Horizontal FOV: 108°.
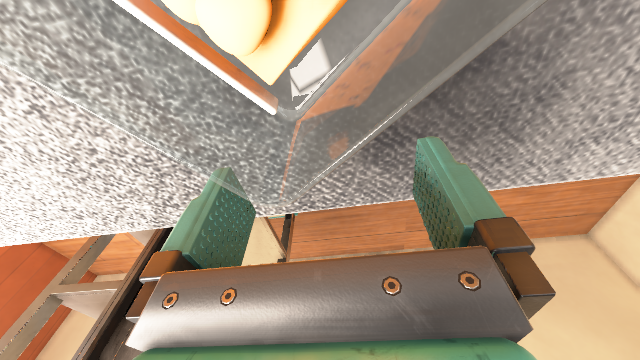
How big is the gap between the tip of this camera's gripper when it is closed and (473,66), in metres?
0.123

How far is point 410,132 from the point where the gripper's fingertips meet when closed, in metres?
0.095

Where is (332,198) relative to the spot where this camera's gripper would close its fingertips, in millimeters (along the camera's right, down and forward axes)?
(10, 18, 106)

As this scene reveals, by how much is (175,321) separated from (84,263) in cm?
92.2

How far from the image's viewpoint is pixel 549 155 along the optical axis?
0.197 meters

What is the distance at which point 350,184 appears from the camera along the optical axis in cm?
22.4

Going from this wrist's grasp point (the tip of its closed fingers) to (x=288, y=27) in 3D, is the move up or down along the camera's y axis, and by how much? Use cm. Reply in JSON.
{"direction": "up", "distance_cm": 7.4}

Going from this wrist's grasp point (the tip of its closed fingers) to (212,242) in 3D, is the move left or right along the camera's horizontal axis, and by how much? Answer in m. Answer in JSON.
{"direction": "left", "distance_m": 0.049}

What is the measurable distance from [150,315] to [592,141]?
0.298 m

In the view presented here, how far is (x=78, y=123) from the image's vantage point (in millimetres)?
186

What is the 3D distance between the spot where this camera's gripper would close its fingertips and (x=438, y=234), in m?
0.061

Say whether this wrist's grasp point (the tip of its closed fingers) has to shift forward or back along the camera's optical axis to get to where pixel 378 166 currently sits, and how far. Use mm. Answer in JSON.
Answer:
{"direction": "forward", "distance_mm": 77}

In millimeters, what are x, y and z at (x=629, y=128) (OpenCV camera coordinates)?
(235, -39, 179)

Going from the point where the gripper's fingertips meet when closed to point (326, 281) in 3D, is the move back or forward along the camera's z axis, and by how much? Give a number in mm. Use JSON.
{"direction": "back", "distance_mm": 69}

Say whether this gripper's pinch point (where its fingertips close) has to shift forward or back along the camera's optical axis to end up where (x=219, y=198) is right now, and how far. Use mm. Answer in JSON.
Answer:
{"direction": "back", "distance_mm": 20}

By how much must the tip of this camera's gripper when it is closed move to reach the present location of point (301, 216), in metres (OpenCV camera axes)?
(-0.112, 0.215, 1.264)

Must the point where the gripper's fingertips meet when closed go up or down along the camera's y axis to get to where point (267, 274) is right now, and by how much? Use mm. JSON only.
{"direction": "down", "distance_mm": 27}

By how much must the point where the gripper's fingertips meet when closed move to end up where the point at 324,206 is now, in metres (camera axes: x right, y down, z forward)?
(0.002, 0.027, 0.114)

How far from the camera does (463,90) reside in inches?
6.42

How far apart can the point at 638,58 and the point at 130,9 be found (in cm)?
29.0
